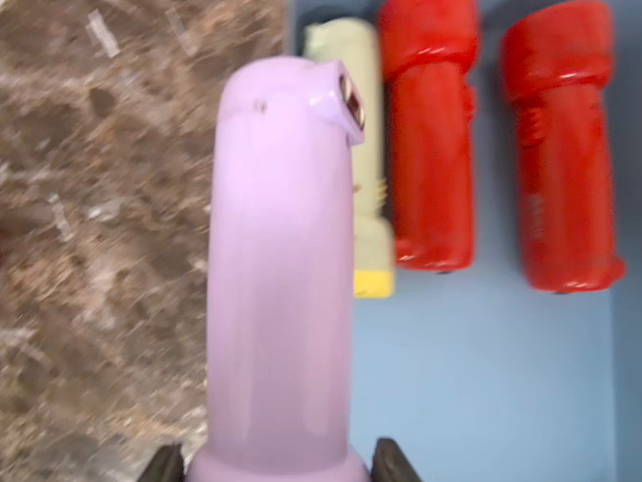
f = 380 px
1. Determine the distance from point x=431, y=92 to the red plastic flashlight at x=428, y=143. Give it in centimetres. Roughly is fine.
2
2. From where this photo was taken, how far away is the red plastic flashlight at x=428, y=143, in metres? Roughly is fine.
0.18
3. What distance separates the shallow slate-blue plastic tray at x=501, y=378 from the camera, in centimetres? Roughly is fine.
21
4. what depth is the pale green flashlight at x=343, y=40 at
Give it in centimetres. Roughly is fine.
18
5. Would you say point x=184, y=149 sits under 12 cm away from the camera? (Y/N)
N
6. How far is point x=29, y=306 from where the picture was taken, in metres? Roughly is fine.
0.18
